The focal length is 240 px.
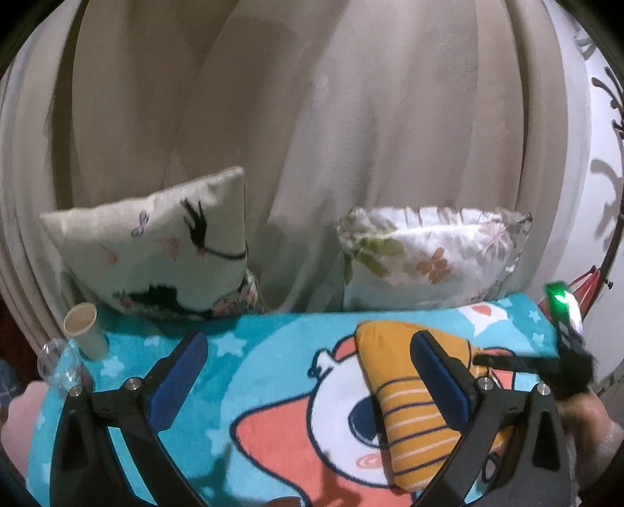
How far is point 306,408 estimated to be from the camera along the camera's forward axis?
285 millimetres

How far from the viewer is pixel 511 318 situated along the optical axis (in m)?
0.443

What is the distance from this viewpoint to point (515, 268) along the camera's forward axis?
463 millimetres

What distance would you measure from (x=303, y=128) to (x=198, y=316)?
1.142 feet

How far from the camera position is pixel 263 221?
383 mm

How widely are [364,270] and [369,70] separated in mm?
335

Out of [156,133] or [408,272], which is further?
[408,272]

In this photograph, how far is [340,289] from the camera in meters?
0.467

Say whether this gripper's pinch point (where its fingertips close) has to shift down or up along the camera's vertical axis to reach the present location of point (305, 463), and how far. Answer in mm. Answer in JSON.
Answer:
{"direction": "down", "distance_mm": 211}

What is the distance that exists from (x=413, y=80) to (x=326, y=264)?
37.2cm

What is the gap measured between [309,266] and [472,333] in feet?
1.233

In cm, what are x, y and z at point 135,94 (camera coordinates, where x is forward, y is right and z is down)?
(21.8, -25.7, -24.7)

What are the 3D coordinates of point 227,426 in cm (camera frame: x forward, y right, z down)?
(24.7, -10.8, 21.8)

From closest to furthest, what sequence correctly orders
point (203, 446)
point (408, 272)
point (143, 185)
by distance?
1. point (203, 446)
2. point (143, 185)
3. point (408, 272)

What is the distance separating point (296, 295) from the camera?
1.601 ft

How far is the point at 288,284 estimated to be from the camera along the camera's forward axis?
0.471 metres

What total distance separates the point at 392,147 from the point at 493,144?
26.3 centimetres

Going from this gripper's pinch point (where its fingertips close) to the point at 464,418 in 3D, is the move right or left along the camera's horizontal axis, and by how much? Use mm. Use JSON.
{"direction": "right", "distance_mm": 53}

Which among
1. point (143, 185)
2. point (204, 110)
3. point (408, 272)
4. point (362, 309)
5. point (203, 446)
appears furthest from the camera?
point (362, 309)

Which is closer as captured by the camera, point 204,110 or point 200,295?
point 204,110

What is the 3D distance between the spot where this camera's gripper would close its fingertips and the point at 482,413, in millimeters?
99

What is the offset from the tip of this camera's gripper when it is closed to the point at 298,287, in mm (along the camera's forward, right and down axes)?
(346, -21, 18)

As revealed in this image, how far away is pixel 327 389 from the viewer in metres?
0.313

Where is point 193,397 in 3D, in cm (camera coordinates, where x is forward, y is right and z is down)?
(27.4, -16.6, 19.5)

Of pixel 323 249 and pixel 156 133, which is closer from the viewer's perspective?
pixel 156 133

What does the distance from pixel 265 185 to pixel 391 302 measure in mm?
319

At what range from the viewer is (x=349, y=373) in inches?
13.29
